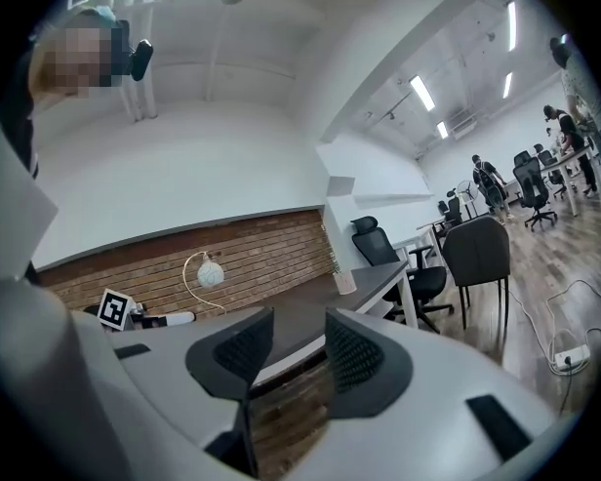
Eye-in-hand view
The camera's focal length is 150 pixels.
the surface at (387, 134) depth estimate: 293 centimetres
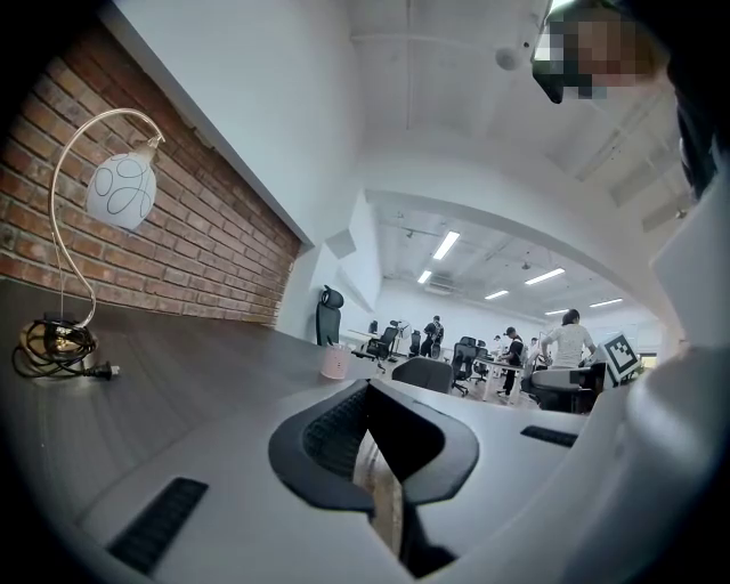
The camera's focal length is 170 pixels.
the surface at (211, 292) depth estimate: 66 centimetres
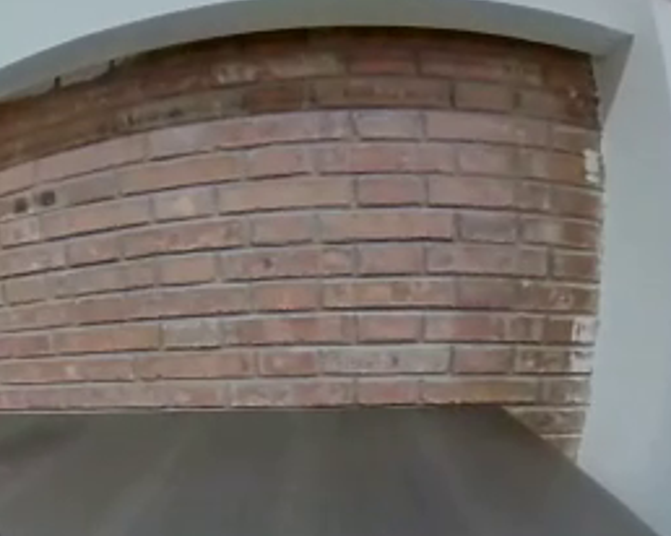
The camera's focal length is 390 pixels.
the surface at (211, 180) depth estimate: 72 centimetres
